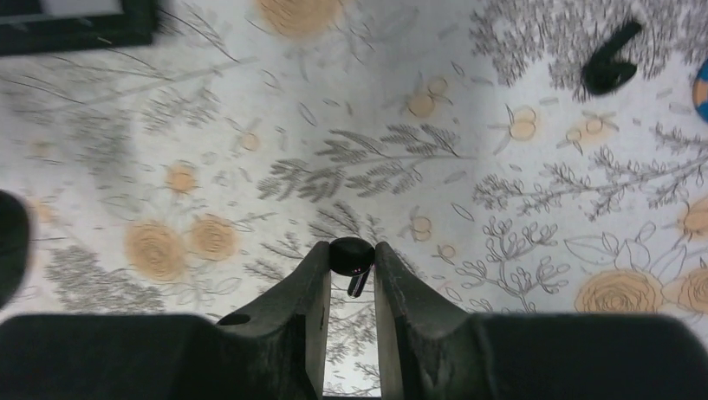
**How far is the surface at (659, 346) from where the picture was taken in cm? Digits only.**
3.1

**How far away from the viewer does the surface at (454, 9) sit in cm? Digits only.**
16.2

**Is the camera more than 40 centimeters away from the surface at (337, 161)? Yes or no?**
No.

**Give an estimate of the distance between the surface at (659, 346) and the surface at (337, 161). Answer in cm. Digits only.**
16.7

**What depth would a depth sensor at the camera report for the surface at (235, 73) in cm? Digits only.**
18.6

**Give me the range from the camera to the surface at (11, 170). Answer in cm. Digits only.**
22.8

